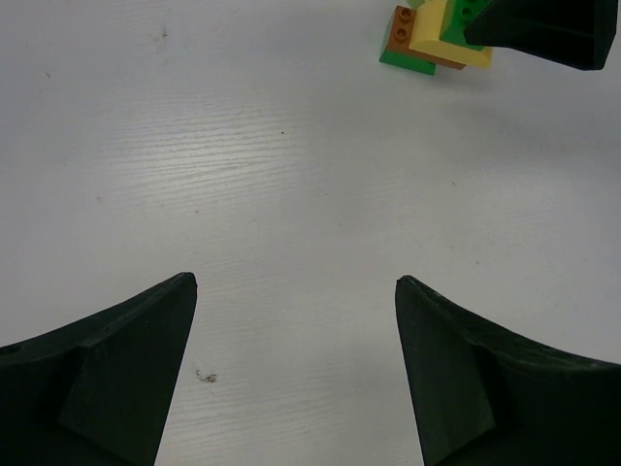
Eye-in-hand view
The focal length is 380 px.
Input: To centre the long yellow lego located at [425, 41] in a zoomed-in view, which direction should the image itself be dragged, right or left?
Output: left
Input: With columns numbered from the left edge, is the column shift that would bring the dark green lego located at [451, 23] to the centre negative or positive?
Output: negative
